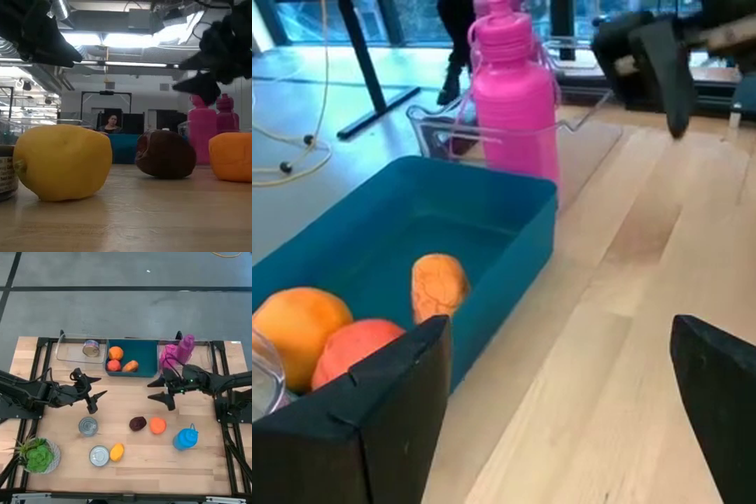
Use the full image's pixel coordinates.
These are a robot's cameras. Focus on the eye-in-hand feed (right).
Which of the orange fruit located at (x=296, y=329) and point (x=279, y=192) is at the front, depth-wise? orange fruit located at (x=296, y=329)
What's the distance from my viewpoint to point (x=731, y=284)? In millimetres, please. 374
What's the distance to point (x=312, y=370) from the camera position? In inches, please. 11.6
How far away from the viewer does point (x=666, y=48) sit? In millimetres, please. 258
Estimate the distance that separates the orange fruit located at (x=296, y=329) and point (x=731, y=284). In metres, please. 0.335
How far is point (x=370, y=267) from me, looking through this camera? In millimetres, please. 455
